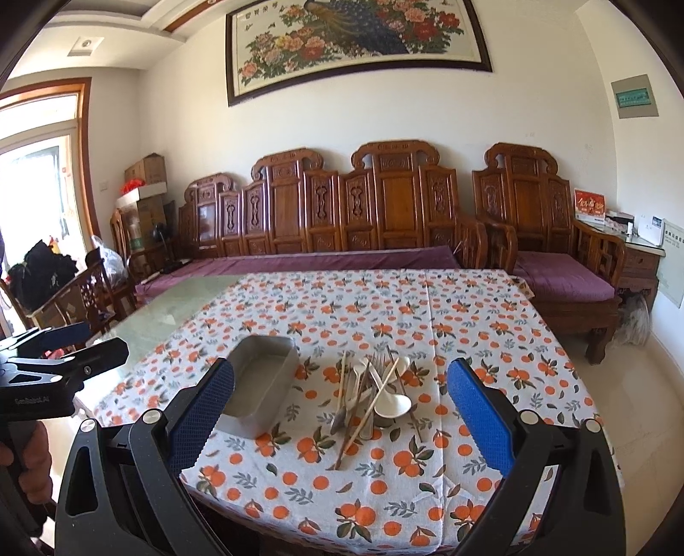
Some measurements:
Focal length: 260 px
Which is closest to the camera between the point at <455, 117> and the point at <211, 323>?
The point at <211, 323>.
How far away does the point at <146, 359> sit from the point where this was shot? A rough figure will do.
21 in.
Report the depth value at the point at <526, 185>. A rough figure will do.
47 in.
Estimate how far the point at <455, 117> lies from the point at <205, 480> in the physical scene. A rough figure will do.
72 in.
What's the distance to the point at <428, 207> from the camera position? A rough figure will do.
55 in.
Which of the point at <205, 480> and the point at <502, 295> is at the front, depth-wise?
The point at <205, 480>.
